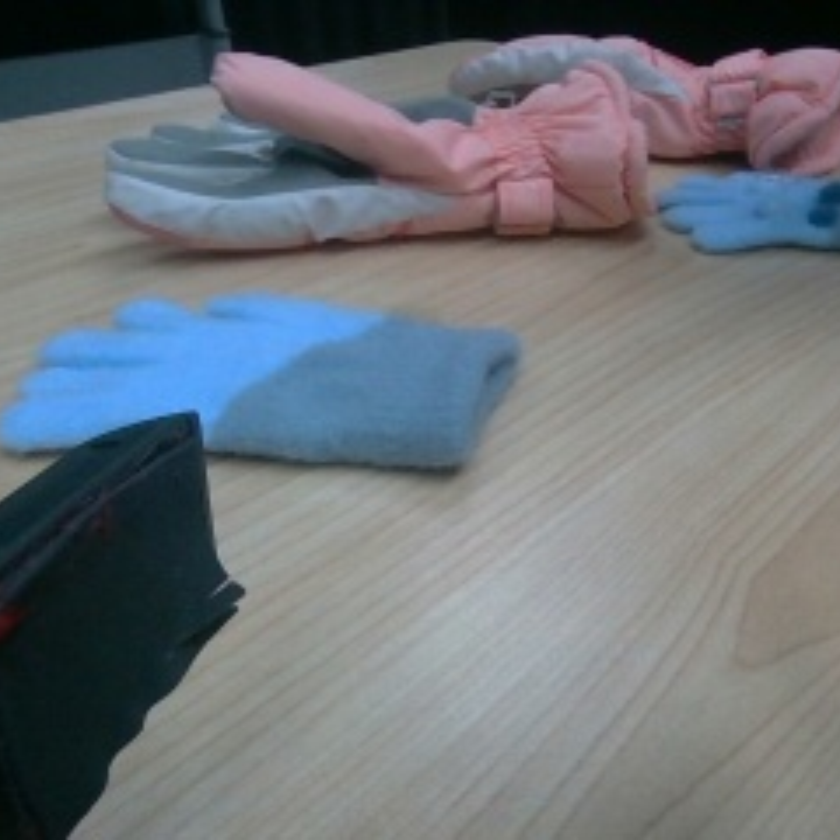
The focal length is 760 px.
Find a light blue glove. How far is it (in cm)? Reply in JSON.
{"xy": [320, 383], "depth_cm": 20.3}
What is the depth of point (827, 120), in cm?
34.7
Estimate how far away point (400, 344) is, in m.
0.21
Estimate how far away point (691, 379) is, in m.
0.23
